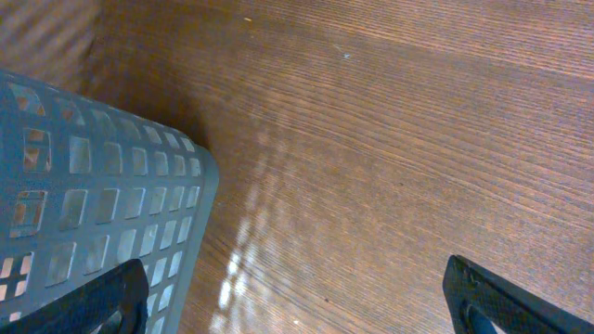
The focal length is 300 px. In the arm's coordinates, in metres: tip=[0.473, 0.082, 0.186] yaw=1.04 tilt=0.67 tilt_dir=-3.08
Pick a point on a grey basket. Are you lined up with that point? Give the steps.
Grey basket: at (109, 179)
Spot straight below the gripper: (382, 221)
Gap right in the image ≈ -0.156 m
Gap up in the image ≈ 0.033 m
Image right, in the arm's axes = (cos(yaw), sin(yaw)) = (cos(1.04), sin(1.04)) = (0.506, 0.862)
Image up, in the arm's axes = (-sin(yaw), cos(yaw)) = (-0.862, 0.506)
Move = gap right · image right + gap up · image up = -0.156 · (0.506, 0.862) + 0.033 · (-0.862, 0.506) = (-0.107, -0.118) m
Goal = tip + move = (0.473, 0.082) + (-0.107, -0.118) = (0.366, -0.036) m
Distance to move = √((-0.107)² + (-0.118)²) = 0.159 m
Lined up (within 0.02 m)? 0.159 ≥ 0.02, so no
